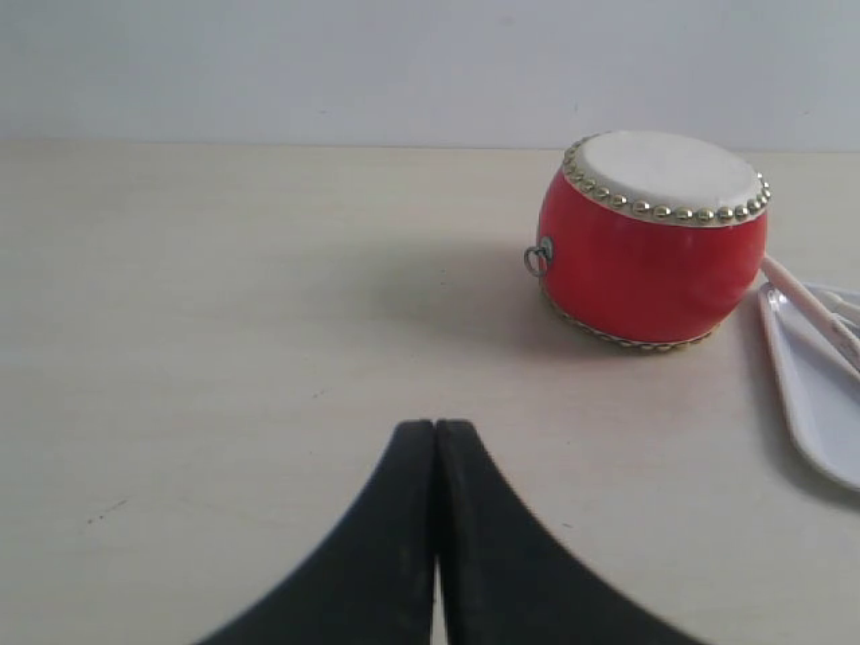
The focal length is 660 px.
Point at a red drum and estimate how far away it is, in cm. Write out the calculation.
Location: (647, 254)
Edge pixels: (545, 201), (754, 275)
Size in pixels = sqrt((754 - 545)**2 + (275 - 201)**2) = 222 px
Physical size ~ 13.2 cm
Distance = focal length * physical size / size in pixels = 660 * 13.2 / 222 = 39.2 cm
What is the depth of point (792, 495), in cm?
33.8
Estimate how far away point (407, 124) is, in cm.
66.7
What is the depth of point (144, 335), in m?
0.41
